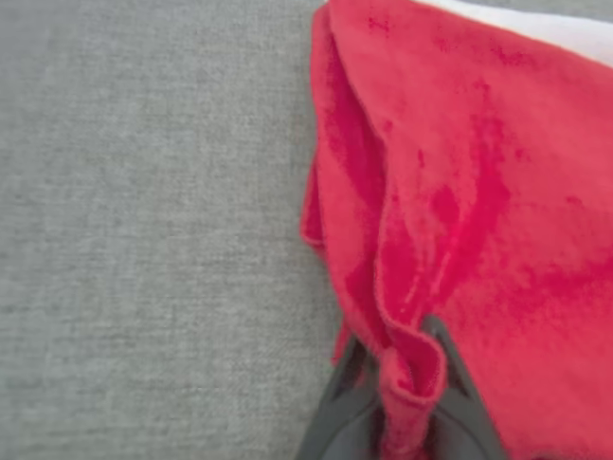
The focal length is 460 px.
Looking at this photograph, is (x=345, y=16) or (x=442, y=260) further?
(x=345, y=16)

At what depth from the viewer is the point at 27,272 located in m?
0.115

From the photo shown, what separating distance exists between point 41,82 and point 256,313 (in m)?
0.095

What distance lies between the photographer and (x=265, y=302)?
0.110m

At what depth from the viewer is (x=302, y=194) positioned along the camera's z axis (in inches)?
5.07

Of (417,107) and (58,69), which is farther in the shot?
(58,69)

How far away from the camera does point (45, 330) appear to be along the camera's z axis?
0.351ft

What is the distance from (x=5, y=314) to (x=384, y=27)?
0.120 m

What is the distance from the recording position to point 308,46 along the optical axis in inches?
6.61

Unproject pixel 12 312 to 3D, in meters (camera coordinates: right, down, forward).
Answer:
(-0.061, 0.018, 0.109)

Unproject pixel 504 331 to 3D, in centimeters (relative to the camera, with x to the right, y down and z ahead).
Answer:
(4.5, 2.3, 9.9)

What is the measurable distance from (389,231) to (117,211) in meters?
0.067

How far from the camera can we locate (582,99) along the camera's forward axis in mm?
132

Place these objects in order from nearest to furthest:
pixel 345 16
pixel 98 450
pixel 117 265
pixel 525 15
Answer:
pixel 98 450, pixel 117 265, pixel 345 16, pixel 525 15

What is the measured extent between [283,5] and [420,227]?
117 millimetres

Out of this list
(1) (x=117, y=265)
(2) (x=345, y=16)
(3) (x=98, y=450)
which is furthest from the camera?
(2) (x=345, y=16)

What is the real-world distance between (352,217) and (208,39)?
3.60 inches

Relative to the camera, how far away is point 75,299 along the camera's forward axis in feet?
0.364

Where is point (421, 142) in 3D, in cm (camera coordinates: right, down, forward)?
(2.9, -2.2, 11.7)

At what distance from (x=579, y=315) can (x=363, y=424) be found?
0.064 m

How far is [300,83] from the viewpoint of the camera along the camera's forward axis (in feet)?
0.511

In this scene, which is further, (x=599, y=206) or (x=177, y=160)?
(x=177, y=160)

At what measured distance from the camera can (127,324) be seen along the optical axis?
0.353ft
